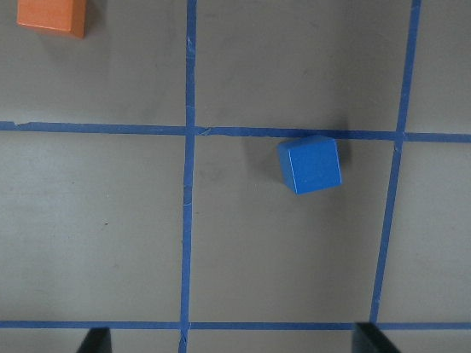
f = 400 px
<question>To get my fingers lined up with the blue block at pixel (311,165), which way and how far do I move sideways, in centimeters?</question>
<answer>9.9 cm right.</answer>
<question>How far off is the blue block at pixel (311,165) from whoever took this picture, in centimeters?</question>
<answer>39.9 cm.</answer>
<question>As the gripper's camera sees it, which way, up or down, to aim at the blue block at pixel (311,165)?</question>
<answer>Up.</answer>
